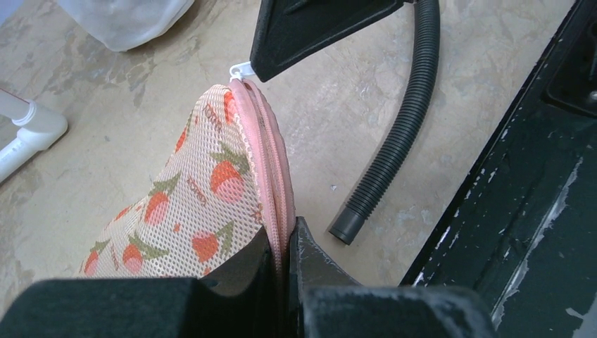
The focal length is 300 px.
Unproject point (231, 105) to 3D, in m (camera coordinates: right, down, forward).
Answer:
(-0.035, -0.032, 0.149)

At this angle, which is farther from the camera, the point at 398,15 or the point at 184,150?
the point at 398,15

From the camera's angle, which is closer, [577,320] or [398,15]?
[577,320]

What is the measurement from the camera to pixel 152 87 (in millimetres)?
382

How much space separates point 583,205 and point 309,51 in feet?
0.844

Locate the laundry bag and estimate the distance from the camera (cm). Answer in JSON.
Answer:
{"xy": [204, 197], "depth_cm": 17.2}

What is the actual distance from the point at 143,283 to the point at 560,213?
0.313m

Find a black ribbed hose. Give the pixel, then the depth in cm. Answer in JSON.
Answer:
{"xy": [401, 134], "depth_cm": 27.9}

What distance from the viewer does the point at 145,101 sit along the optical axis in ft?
1.240

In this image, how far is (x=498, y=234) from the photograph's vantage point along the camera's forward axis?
253 mm

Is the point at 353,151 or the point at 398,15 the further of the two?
the point at 398,15

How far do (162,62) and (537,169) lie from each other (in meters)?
0.433

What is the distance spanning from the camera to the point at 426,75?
28.7cm

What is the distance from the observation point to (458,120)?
11.54 inches

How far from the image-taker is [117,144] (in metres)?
0.366

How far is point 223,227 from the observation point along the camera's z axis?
0.163m

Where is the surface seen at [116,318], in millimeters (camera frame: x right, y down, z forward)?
(-20, 15, 31)

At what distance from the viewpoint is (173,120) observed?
14.20 inches

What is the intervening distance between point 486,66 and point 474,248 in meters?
0.183
